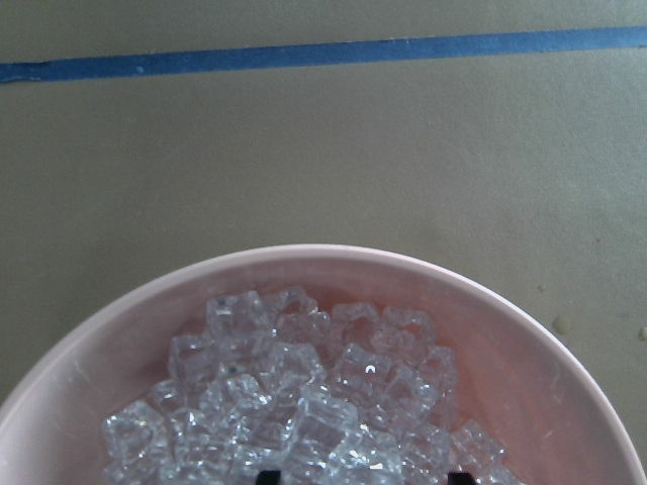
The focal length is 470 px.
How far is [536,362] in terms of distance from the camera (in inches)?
5.81

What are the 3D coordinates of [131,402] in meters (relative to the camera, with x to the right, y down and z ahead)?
(-0.076, 0.064, 0.184)

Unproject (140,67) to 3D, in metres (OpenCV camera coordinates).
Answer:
(-0.088, -0.083, 0.223)

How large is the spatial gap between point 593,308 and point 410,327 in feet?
0.375

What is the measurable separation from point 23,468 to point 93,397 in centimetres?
2.8

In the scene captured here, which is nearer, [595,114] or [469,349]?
[469,349]

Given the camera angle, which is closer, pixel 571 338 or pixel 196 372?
pixel 196 372

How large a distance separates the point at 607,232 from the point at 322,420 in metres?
0.172

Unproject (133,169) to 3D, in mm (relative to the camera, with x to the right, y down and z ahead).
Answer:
(-91, -34, 223)

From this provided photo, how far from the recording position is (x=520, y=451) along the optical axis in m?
0.184

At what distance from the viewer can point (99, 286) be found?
223 millimetres

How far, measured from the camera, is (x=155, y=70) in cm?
22.4

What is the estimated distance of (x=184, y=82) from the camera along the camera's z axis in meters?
0.224

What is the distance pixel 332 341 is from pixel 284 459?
4.7 cm

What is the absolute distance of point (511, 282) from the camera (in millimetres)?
235

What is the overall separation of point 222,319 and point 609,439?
13.0cm

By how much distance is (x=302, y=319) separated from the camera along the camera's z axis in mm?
182

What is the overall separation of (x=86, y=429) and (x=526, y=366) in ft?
0.515

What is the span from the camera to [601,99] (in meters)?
0.237

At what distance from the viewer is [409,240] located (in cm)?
23.1

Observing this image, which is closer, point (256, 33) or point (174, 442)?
point (174, 442)
